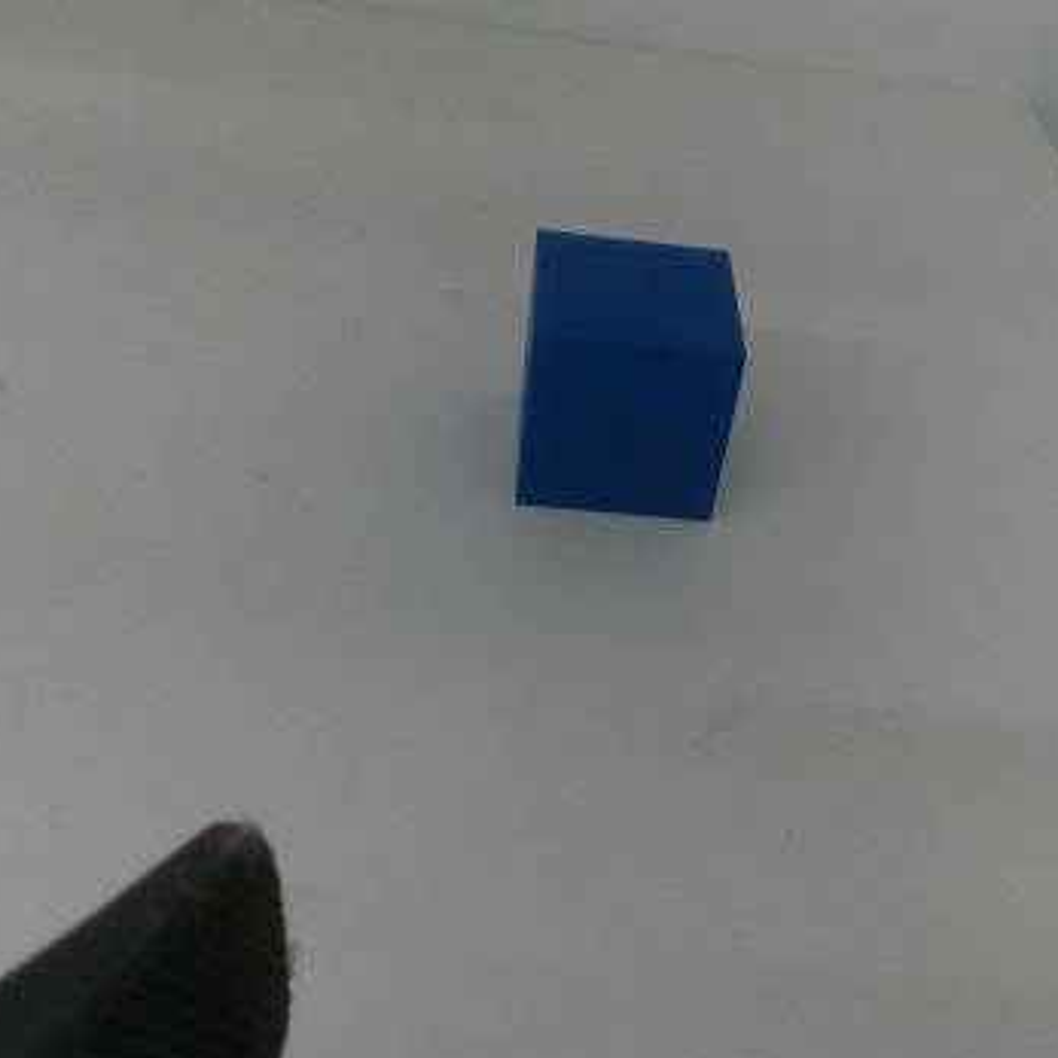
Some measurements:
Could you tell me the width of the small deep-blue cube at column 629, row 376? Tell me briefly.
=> 5.1 centimetres
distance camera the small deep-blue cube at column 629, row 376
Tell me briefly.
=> About 33.2 centimetres.
